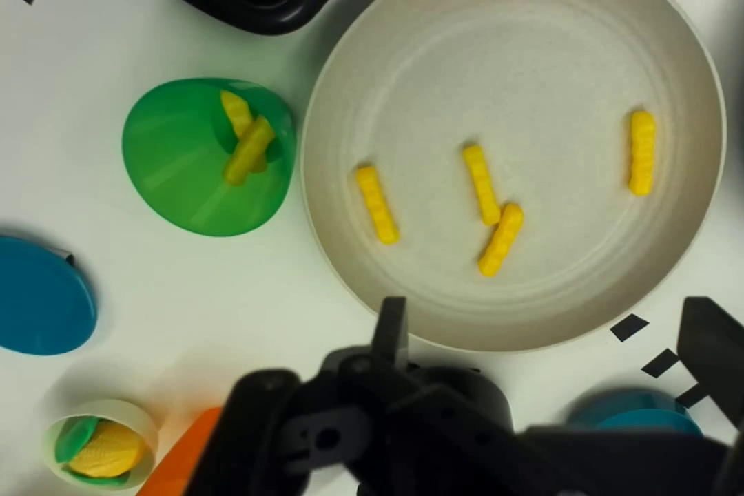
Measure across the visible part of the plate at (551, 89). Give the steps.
True size ≈ 24.6 cm
Edges: (301, 176), (720, 176)
Apparent size = 720 − 301 = 419 px
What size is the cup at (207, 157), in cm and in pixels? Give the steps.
True size ≈ 8.4 cm
Edges: (201, 235), (214, 78)
Apparent size = √((214 − 201)² + (235 − 78)²) = 158 px
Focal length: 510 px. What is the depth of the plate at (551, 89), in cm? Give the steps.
Depth = focal length × true size / apparent size = 510 × 24.6 / 419 = 29.9 cm
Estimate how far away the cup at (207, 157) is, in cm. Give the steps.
Depth = focal length × true size / apparent size = 510 × 8.4 / 158 = 27.1 cm
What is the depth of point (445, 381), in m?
0.379
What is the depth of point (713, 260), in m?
0.370
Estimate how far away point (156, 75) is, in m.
0.294
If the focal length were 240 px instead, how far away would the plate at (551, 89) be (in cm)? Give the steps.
Depth = focal length × true size / apparent size = 240 × 24.6 / 419 = 14.1 cm
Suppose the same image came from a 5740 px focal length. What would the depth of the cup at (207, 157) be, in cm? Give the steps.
Depth = focal length × true size / apparent size = 5740 × 8.4 / 158 = 305.2 cm
